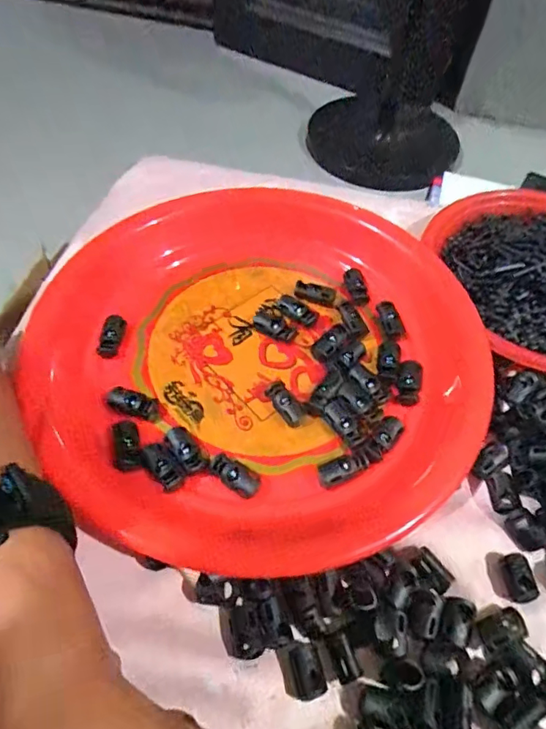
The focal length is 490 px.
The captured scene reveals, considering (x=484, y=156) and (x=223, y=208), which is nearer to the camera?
(x=223, y=208)

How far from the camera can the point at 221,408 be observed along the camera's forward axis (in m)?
0.279

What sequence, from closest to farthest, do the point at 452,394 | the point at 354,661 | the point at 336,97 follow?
1. the point at 354,661
2. the point at 452,394
3. the point at 336,97

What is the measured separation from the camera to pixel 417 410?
0.926ft

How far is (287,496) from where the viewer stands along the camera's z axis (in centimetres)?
25.4

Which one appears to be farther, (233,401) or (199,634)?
(233,401)

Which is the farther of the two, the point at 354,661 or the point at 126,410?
the point at 126,410

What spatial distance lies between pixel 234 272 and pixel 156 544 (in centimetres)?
18.8

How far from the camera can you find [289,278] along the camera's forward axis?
331mm

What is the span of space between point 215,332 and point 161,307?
1.65 inches

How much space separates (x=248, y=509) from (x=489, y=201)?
11.13 inches

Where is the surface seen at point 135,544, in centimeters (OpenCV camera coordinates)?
(-6.1, 8.0, 21.9)

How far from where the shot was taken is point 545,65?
1233 mm

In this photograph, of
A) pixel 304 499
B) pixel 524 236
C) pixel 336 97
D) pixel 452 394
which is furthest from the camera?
pixel 336 97

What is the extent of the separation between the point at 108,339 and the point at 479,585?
0.783ft

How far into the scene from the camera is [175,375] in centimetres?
29.1

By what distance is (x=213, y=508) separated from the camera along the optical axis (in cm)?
24.3

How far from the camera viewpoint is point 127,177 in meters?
0.393

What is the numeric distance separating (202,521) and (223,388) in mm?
79

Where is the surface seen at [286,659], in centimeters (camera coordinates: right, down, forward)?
(0.6, 12.9, 21.4)

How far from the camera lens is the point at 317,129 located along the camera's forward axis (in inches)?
52.75

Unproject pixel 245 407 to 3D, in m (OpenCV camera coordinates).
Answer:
(-0.016, 0.024, 0.280)

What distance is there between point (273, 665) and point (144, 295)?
0.735ft
